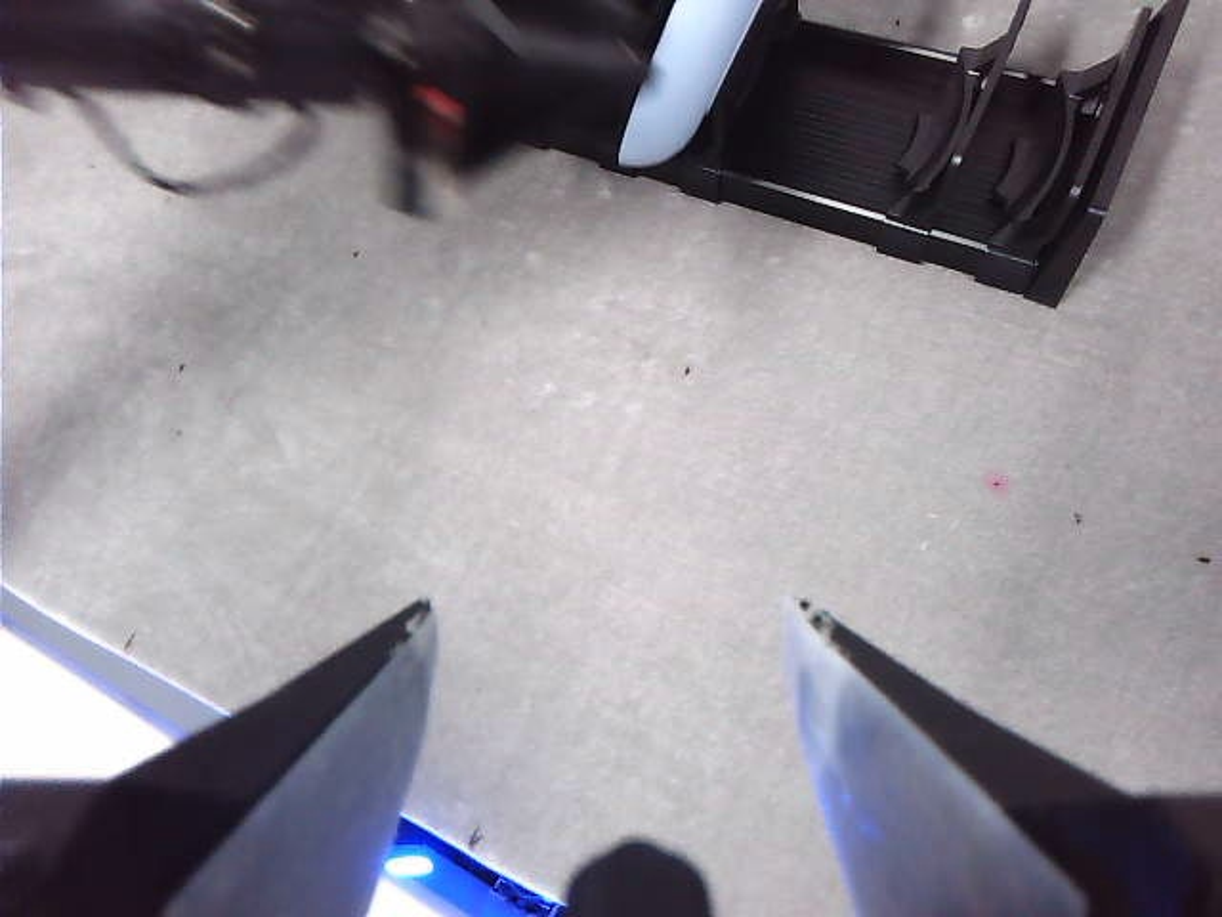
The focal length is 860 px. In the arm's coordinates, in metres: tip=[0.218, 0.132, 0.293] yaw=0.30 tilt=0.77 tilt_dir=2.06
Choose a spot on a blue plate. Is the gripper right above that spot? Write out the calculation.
Blue plate: at (678, 79)
Going straight down, the gripper lands at: (728, 740)
Error right in the image ≈ -0.005 m
Error up in the image ≈ 0.261 m
Image right, in the arm's axes = (cos(yaw), sin(yaw)) = (cos(0.30), sin(0.30)) = (0.955, 0.296)
Image up, in the arm's axes = (-sin(yaw), cos(yaw)) = (-0.296, 0.955)
Move = error right · image right + error up · image up = -0.005 · (0.955, 0.296) + 0.261 · (-0.296, 0.955) = (-0.082, 0.248) m
New position = tip + move = (0.218, 0.132) + (-0.082, 0.248) = (0.136, 0.380) m
Length of the move = √((-0.082)² + 0.248²) = 0.261 m
Lined up (within 0.02 m)? 0.261 ≥ 0.02, so no
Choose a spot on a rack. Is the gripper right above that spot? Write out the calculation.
Rack: at (993, 172)
Going straight down, the gripper lands at: (728, 740)
Error right in the image ≈ 0.147 m
Error up in the image ≈ 0.278 m
Image right, in the arm's axes = (cos(yaw), sin(yaw)) = (cos(0.30), sin(0.30)) = (0.955, 0.296)
Image up, in the arm's axes = (-sin(yaw), cos(yaw)) = (-0.296, 0.955)
Move = error right · image right + error up · image up = 0.147 · (0.955, 0.296) + 0.278 · (-0.296, 0.955) = (0.058, 0.309) m
New position = tip + move = (0.218, 0.132) + (0.058, 0.309) = (0.276, 0.441) m
Length of the move = √(0.058² + 0.309²) = 0.314 m
Lined up (within 0.02 m)? 0.314 ≥ 0.02, so no
